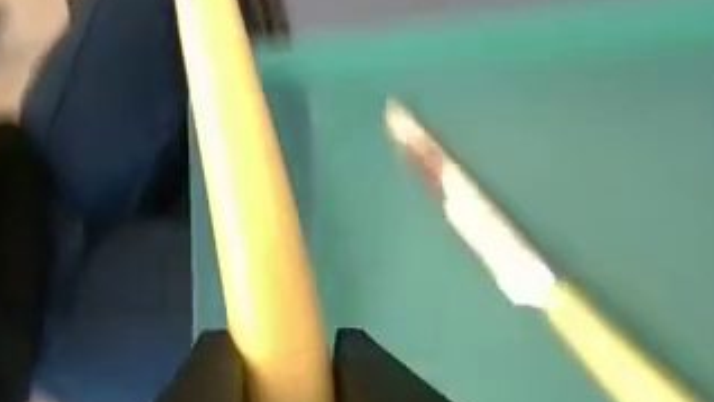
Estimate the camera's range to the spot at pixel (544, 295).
Depth: 28.4 cm.
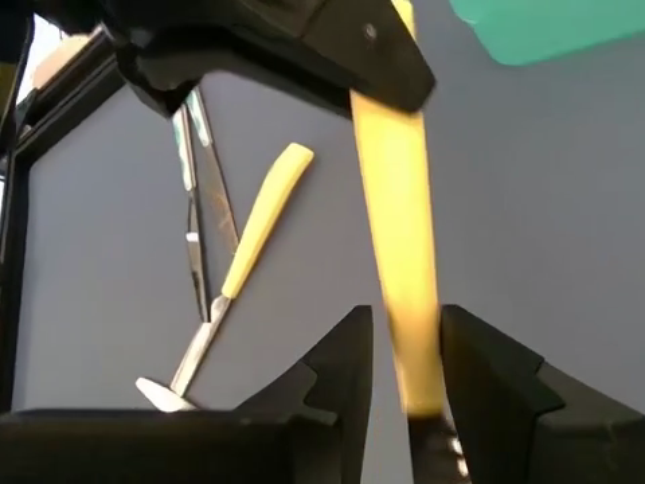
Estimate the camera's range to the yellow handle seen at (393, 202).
Depth: 10.2 cm.
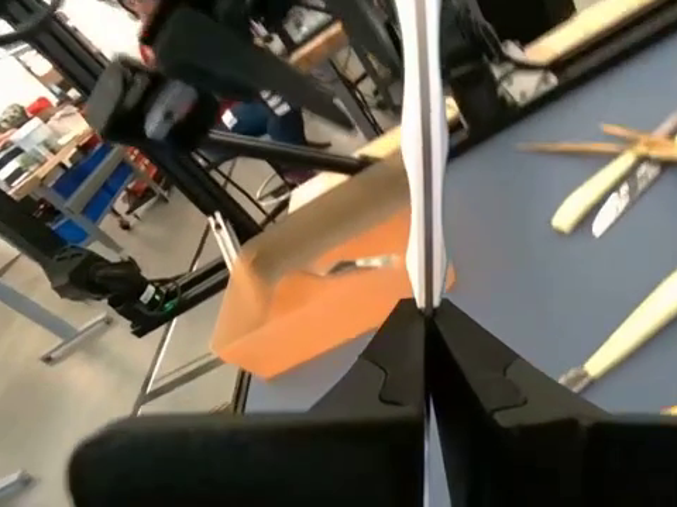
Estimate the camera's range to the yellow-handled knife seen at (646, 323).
Depth: 27.1 cm.
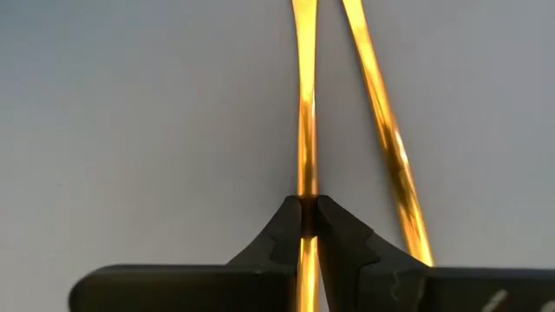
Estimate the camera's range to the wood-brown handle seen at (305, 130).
Depth: 11.8 cm.
